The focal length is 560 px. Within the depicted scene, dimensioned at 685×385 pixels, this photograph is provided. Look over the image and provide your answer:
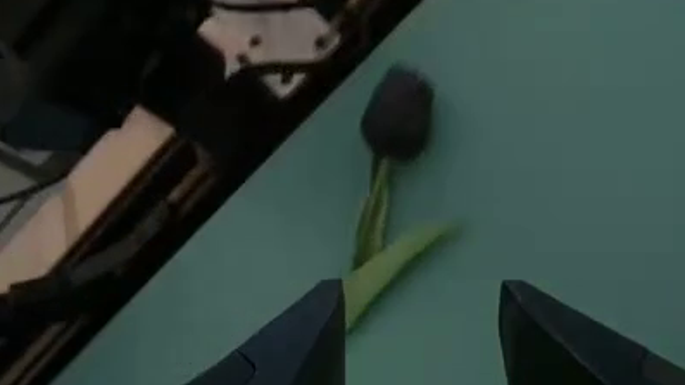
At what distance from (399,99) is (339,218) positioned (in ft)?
0.223

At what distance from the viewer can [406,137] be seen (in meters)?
0.273

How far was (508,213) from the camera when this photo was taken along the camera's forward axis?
0.238 m

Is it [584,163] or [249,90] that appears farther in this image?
[249,90]

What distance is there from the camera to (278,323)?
8.4cm

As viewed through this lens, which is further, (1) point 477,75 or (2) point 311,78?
(2) point 311,78

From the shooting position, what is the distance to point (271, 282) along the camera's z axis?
300mm

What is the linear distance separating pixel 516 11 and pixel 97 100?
213mm

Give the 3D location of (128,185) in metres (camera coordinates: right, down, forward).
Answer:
(-0.151, -0.005, 0.407)

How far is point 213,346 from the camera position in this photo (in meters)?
0.307

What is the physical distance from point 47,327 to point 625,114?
385 mm

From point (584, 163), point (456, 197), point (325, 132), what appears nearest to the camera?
point (584, 163)

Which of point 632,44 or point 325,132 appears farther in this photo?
point 325,132

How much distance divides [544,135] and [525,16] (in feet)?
0.227

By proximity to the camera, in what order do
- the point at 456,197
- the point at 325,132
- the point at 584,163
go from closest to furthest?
the point at 584,163 → the point at 456,197 → the point at 325,132

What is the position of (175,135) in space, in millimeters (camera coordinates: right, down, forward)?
(-117, -40, 402)

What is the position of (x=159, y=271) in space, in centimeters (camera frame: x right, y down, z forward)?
(-11.5, 5.0, 35.9)

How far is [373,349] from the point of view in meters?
0.249

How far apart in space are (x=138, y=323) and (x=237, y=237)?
0.283 feet

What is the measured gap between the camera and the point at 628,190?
212 millimetres

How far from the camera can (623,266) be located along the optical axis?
202 millimetres

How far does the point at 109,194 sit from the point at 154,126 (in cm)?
6.1

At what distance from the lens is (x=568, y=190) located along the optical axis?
226mm
